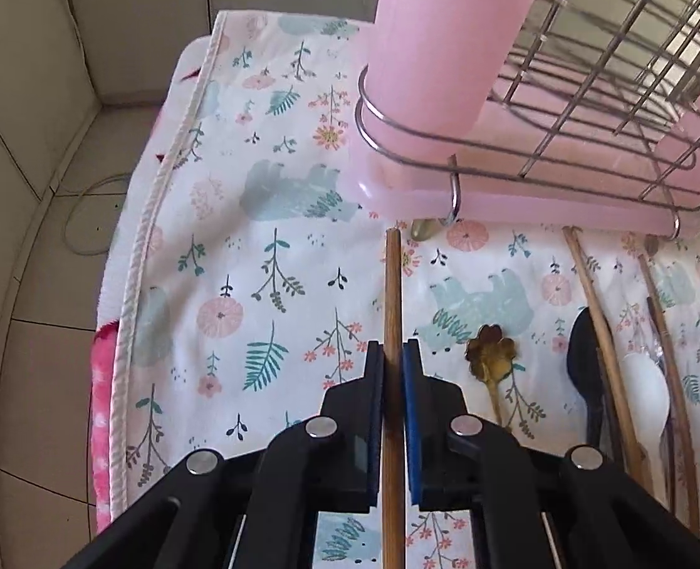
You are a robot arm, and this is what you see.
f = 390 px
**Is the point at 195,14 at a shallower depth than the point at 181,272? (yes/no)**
no

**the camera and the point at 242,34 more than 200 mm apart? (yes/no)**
yes

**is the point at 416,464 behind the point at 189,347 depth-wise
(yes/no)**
no

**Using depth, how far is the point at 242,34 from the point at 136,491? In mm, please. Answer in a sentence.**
A string stretched from the point at 242,34 to the point at 136,491 would measure 299 mm.

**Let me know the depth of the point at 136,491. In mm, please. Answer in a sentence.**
The point at 136,491 has a depth from the camera of 131 mm.

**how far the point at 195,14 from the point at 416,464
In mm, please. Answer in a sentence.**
The distance of the point at 195,14 from the point at 416,464 is about 942 mm.

